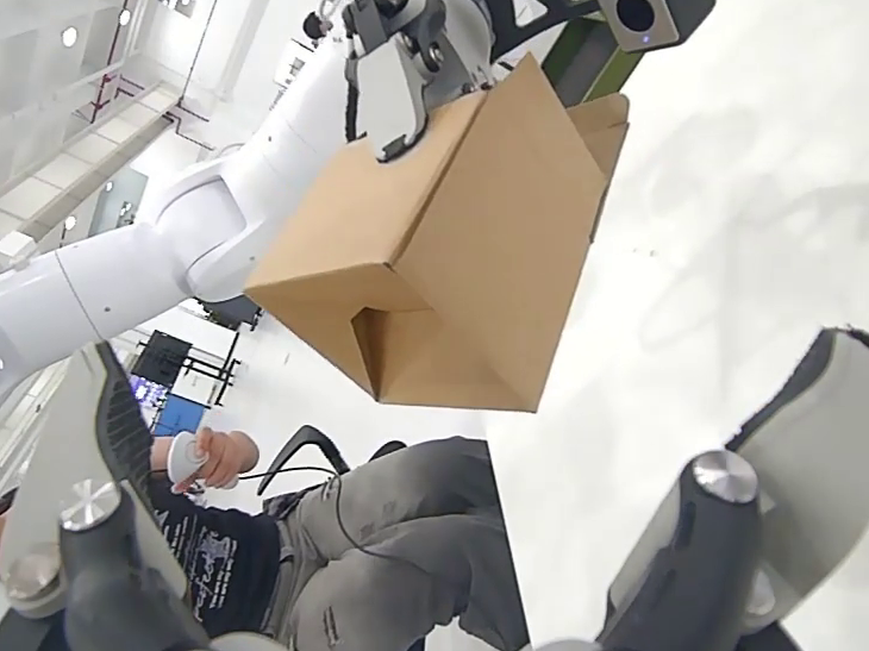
The real width of the cardboard carton is roughly 109 mm.
